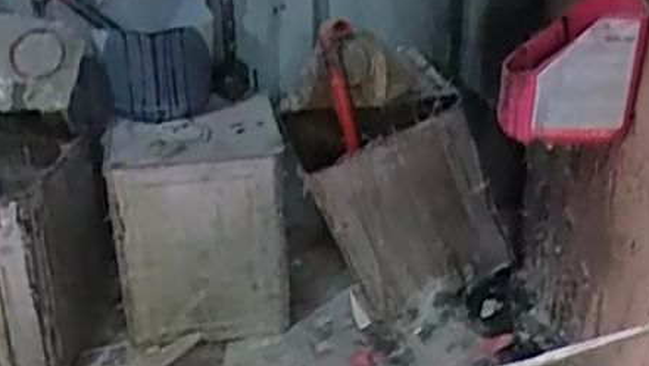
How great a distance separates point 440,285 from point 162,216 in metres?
0.42

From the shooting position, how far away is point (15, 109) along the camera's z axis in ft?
3.96

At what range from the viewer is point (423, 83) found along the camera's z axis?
1148 millimetres

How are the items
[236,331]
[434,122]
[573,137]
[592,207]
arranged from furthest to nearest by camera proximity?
[236,331] → [434,122] → [592,207] → [573,137]

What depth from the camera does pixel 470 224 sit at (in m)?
1.25

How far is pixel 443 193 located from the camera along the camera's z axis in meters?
1.22

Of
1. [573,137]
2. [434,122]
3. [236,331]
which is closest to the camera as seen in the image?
[573,137]

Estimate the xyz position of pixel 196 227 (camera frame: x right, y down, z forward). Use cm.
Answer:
(-17.6, 6.1, 120.7)

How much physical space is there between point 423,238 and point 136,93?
0.45 m

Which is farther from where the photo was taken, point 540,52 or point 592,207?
point 592,207

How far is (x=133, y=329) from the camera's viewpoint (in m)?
1.24

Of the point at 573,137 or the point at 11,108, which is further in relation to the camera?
the point at 11,108

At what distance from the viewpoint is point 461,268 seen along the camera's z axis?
128.6cm

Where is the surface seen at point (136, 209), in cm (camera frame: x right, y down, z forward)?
(-24.7, 3.5, 115.1)

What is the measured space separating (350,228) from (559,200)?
0.932 feet

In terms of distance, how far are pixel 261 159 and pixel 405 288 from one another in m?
0.30

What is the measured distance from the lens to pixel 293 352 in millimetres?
1261

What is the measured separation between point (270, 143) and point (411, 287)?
0.31m

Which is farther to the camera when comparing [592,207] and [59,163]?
[59,163]

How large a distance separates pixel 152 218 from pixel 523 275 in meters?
0.55

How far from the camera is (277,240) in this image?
48.14 inches

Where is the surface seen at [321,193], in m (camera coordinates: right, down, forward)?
(-0.004, 0.014, 1.180)

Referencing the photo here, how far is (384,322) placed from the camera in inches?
51.72
